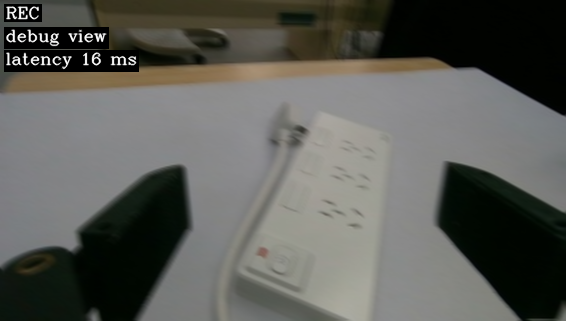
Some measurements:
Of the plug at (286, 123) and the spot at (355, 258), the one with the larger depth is the plug at (286, 123).
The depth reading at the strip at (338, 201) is 23.4 cm.
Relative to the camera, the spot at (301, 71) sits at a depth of 49.9 cm.
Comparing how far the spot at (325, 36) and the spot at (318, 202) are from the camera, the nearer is the spot at (318, 202).
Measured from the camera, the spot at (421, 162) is 33.3 cm away.
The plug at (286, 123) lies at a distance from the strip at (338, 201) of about 10.4 cm.
